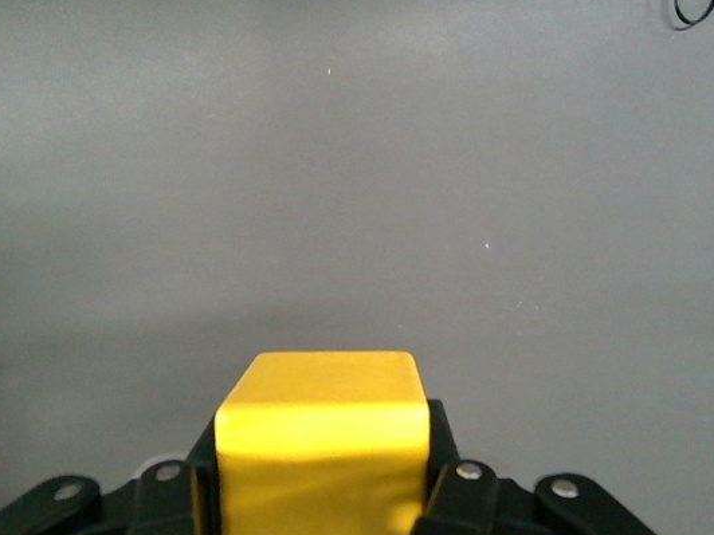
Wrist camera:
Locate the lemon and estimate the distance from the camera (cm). lemon not found
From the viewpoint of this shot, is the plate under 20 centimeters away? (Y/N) no plate in view
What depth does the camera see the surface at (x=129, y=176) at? 53.2 centimeters
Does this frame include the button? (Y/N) N
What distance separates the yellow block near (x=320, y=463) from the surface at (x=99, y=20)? 52.7 centimeters
